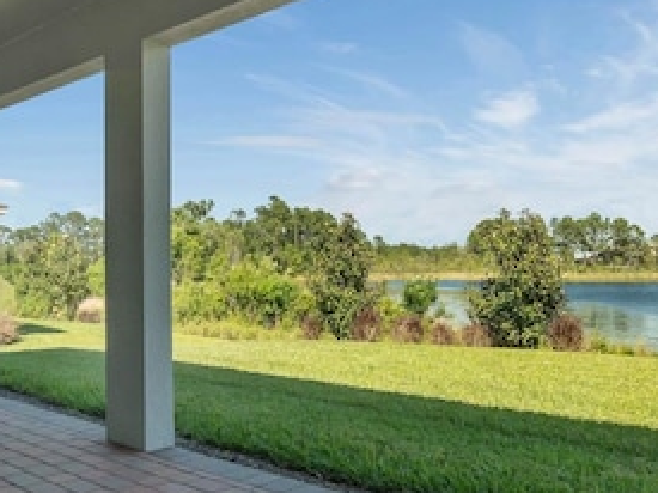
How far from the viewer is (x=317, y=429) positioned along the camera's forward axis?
198 inches

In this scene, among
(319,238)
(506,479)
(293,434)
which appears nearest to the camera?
(506,479)

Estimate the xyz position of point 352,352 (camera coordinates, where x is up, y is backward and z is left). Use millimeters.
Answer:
(-1493, -9707, -290)

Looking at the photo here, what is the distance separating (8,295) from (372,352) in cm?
1043

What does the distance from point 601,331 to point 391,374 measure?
395 cm

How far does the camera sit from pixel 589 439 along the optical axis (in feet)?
16.1

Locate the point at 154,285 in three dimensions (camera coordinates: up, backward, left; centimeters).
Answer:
(-26, -442, 115)

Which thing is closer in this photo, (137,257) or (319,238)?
(137,257)

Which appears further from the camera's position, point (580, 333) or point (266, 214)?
point (266, 214)

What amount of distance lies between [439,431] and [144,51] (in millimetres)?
3294

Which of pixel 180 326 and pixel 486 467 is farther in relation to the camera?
pixel 180 326

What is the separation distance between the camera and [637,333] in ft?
33.0

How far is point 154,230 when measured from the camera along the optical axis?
14.6ft

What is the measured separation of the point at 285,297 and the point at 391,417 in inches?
279

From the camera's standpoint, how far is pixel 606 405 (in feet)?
20.2

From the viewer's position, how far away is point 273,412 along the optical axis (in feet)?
18.2

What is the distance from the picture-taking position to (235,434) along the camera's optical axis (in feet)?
15.8

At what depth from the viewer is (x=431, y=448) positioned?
457 centimetres

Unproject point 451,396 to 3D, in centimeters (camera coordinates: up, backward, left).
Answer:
(-139, -654, -109)

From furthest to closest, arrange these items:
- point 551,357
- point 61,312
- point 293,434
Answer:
1. point 61,312
2. point 551,357
3. point 293,434

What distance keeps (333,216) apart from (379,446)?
763cm

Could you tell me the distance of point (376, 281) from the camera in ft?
39.5

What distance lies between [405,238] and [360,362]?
162 inches
